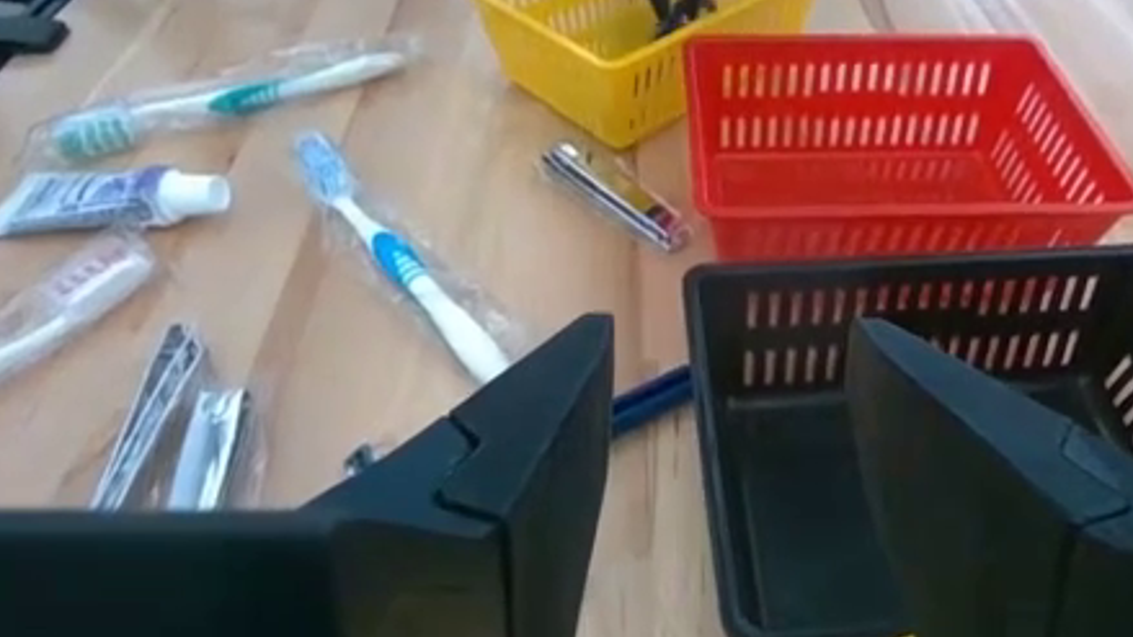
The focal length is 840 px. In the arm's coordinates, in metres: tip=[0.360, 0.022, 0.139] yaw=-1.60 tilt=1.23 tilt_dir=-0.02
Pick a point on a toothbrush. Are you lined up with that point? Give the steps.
Toothbrush: at (99, 132)
Spot straight below the gripper: below the image
Error right in the image ≈ -0.271 m
Error up in the image ≈ 0.238 m
Image right, in the arm's axes = (cos(yaw), sin(yaw)) = (cos(-1.60), sin(-1.60)) = (-0.029, -1.000)
Image up, in the arm's axes = (-sin(yaw), cos(yaw)) = (1.000, -0.029)
Move = error right × image right + error up × image up = -0.271 × (-0.029, -1.000) + 0.238 × (1.000, -0.029) = (0.246, 0.264) m
New position = tip + move = (0.360, 0.022) + (0.246, 0.264) = (0.606, 0.286) m
Distance to move = √(0.246² + 0.264²) = 0.361 m
Lined up (within 0.02 m)? 0.361 ≥ 0.02, so no
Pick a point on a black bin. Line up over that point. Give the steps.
Black bin: at (1085, 323)
Spot straight below the gripper: below the image
Error right in the image ≈ 0.121 m
Error up in the image ≈ 0.109 m
Image right, in the arm's axes = (cos(yaw), sin(yaw)) = (cos(-1.60), sin(-1.60)) = (-0.029, -1.000)
Image up, in the arm's axes = (-sin(yaw), cos(yaw)) = (1.000, -0.029)
Move = error right × image right + error up × image up = 0.121 × (-0.029, -1.000) + 0.109 × (1.000, -0.029) = (0.105, -0.124) m
New position = tip + move = (0.360, 0.022) + (0.105, -0.124) = (0.465, -0.102) m
Distance to move = √(0.105² + (-0.124)²) = 0.162 m
Already lined up (within 0.02 m)? 0.162 ≥ 0.02, so no
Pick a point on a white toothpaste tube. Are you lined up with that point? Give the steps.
White toothpaste tube: at (150, 197)
Spot straight below the gripper: below the image
Error right in the image ≈ -0.222 m
Error up in the image ≈ 0.189 m
Image right, in the arm's axes = (cos(yaw), sin(yaw)) = (cos(-1.60), sin(-1.60)) = (-0.029, -1.000)
Image up, in the arm's axes = (-sin(yaw), cos(yaw)) = (1.000, -0.029)
Move = error right × image right + error up × image up = -0.222 × (-0.029, -1.000) + 0.189 × (1.000, -0.029) = (0.195, 0.217) m
New position = tip + move = (0.360, 0.022) + (0.195, 0.217) = (0.555, 0.239) m
Distance to move = √(0.195² + 0.217²) = 0.292 m
Lined up (within 0.02 m)? 0.292 ≥ 0.02, so no
